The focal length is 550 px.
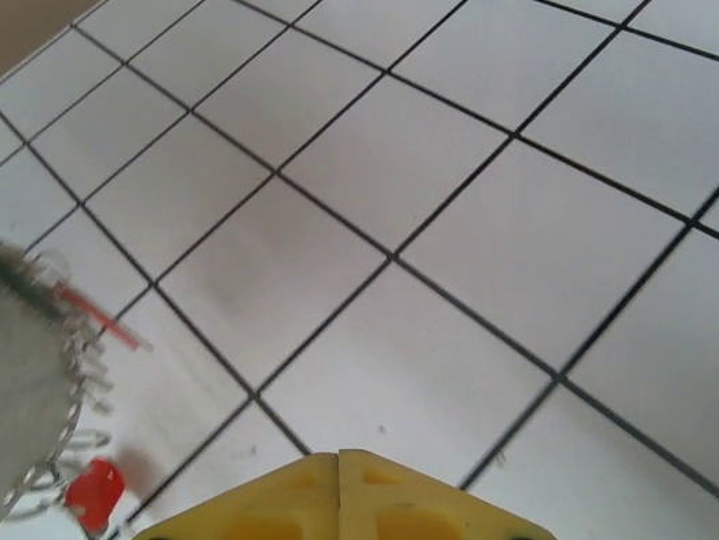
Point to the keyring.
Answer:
(19,289)

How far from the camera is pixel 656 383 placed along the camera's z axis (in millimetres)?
231

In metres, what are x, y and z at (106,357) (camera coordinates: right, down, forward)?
(-0.141, 0.049, 0.293)

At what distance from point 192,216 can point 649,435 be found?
265 millimetres

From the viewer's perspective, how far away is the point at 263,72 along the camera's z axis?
0.39 meters

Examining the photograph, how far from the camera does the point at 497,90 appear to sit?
12.99 inches

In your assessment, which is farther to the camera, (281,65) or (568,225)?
(281,65)

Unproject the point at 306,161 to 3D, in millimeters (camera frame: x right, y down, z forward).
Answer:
(-33, -66, 335)

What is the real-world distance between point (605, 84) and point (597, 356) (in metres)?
0.16

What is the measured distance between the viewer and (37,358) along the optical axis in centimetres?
17.1

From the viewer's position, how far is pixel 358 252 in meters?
0.29

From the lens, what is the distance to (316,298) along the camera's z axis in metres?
0.28

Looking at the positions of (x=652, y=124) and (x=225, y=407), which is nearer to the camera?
(x=225, y=407)

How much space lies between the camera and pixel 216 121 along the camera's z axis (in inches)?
14.63

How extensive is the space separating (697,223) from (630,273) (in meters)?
0.04

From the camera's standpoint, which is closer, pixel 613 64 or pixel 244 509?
pixel 244 509

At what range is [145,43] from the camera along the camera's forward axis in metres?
0.44

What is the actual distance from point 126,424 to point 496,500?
0.600 ft
